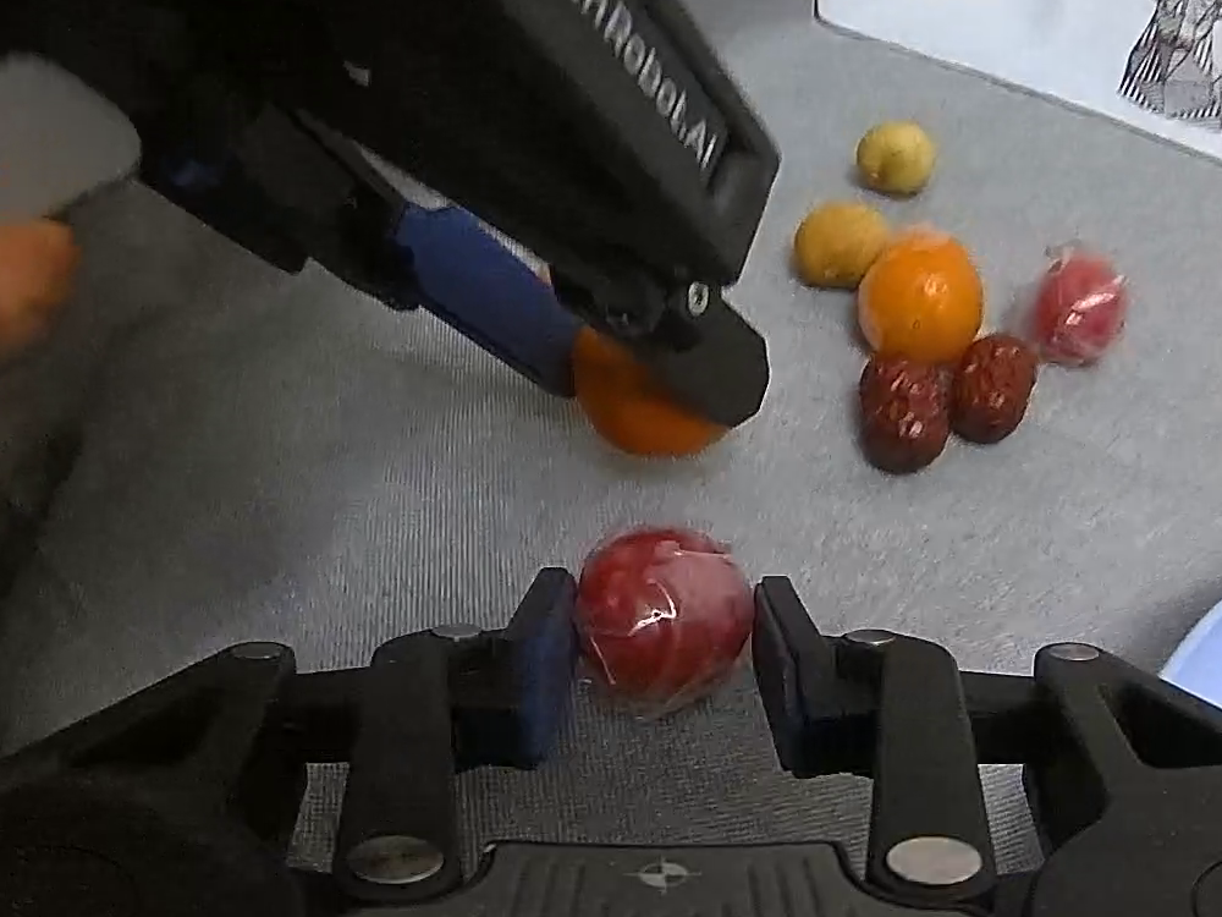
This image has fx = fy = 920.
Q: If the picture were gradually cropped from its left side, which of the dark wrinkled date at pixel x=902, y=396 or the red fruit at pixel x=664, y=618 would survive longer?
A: the dark wrinkled date
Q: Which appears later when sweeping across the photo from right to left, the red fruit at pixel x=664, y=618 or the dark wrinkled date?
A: the red fruit
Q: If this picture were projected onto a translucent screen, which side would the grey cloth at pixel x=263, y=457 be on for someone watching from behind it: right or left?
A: right
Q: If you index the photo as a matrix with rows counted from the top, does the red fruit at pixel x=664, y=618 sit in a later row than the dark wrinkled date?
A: yes
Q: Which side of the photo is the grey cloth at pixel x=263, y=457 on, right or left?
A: left
